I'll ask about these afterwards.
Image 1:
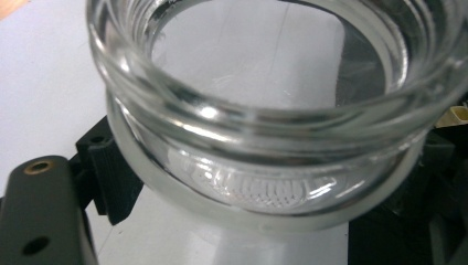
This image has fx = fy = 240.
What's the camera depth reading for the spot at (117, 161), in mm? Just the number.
78
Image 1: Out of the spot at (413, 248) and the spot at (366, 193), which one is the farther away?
spot at (413, 248)
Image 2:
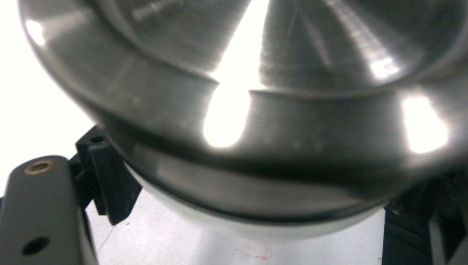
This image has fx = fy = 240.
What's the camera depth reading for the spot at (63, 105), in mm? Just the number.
237
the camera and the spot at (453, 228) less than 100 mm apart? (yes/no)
yes
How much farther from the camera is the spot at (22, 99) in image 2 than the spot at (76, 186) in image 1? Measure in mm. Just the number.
170
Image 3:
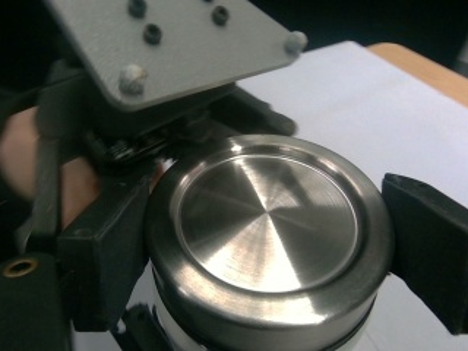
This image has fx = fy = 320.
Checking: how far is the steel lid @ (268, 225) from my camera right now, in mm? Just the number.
82
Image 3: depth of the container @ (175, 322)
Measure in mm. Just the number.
78
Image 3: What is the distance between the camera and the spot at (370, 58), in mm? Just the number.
515
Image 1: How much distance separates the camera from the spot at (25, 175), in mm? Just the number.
65
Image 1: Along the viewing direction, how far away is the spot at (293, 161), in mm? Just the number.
74
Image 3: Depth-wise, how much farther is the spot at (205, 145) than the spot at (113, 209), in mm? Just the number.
25
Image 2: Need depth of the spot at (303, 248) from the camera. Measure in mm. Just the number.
186
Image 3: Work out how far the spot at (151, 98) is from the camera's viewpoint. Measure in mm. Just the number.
73
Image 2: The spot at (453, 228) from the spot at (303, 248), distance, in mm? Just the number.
141
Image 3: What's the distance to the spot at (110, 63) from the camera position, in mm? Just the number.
70
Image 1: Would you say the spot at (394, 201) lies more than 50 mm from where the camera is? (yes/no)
yes
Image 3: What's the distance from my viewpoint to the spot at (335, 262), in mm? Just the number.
76
